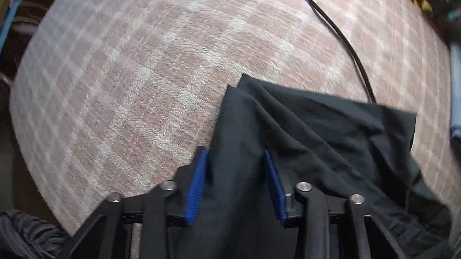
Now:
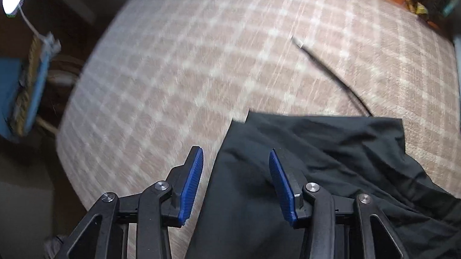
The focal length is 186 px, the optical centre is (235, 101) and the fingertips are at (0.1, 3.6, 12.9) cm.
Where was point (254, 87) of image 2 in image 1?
[244, 27]
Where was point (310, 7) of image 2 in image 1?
out of view
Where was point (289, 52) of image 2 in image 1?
out of view
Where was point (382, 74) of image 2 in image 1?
[387, 49]
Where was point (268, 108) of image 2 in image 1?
[259, 53]
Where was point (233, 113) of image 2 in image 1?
[212, 52]
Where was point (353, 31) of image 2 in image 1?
out of view
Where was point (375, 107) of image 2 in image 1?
[380, 80]
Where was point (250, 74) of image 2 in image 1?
[240, 12]
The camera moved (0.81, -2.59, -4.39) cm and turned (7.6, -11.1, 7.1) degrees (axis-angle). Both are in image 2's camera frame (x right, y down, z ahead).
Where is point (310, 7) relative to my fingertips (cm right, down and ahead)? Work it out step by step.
Same point in image 1: out of view, so can't triangulate
Estimated depth ≈ 19.3 cm
Right of the camera ≈ 9.1 cm
Down from the camera ≈ -11.5 cm
Offset = (right, down, depth) − fingertips = (9.1, -11.5, 19.3) − (0.1, 3.6, 12.9) = (9.0, -15.1, 6.4) cm
Between the fingers? no
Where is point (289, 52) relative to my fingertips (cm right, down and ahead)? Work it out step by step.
Same point in image 1: out of view, so can't triangulate
Estimated depth ≈ 18.1 cm
Right of the camera ≈ 5.5 cm
Down from the camera ≈ -5.1 cm
Offset = (right, down, depth) − fingertips = (5.5, -5.1, 18.1) − (0.1, 3.6, 12.9) = (5.4, -8.7, 5.2) cm
Between the fingers? no
